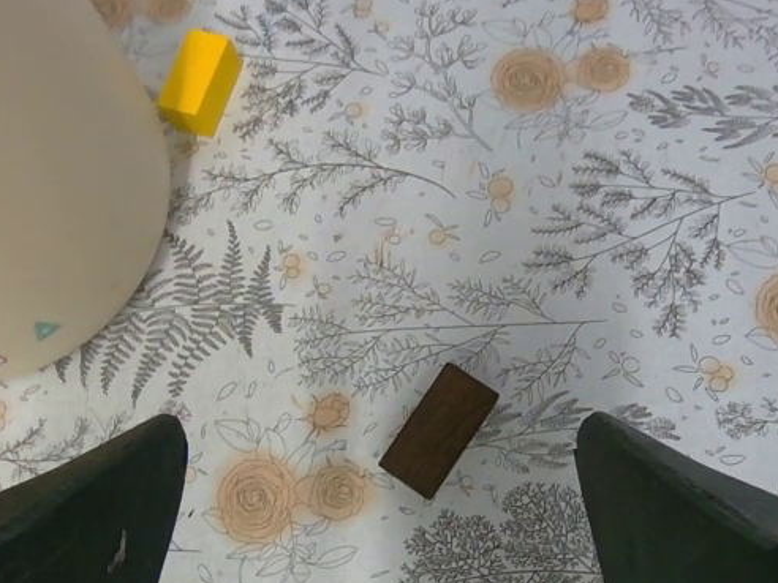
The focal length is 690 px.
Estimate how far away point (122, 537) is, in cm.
11.4
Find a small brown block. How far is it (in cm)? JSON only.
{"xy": [457, 402], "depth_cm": 32.4}
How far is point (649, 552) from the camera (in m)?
0.11
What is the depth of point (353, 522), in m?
0.33
